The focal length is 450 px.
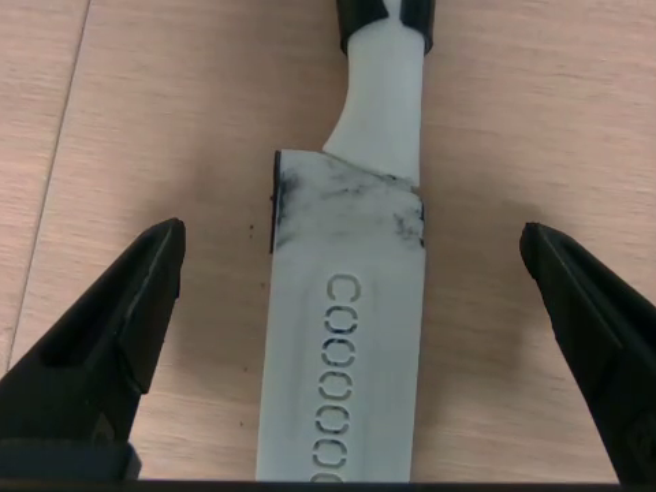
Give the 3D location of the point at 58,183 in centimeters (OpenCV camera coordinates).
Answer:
(-8.3, -1.9, 13.6)

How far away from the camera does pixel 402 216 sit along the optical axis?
0.12 m

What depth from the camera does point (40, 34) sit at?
145 mm

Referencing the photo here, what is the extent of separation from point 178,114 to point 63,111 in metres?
0.04

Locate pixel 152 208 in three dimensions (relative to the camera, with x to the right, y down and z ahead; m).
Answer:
(-0.053, -0.011, 0.135)

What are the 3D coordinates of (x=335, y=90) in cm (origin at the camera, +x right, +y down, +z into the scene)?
(0.2, -4.9, 14.1)

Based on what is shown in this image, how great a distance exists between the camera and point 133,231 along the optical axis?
133 millimetres

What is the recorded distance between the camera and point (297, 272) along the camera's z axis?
113 millimetres

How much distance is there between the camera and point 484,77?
14.1cm

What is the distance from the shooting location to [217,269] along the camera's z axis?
0.13 m

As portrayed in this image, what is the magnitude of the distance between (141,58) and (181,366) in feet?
0.32

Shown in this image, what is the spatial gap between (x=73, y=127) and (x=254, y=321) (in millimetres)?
84

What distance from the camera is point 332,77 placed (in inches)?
5.57

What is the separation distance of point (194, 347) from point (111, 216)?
0.05 metres

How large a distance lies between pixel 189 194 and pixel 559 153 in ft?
0.37

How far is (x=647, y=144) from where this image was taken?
5.42 inches

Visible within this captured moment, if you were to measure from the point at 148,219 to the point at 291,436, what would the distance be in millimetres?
75

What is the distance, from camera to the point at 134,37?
14.5 cm
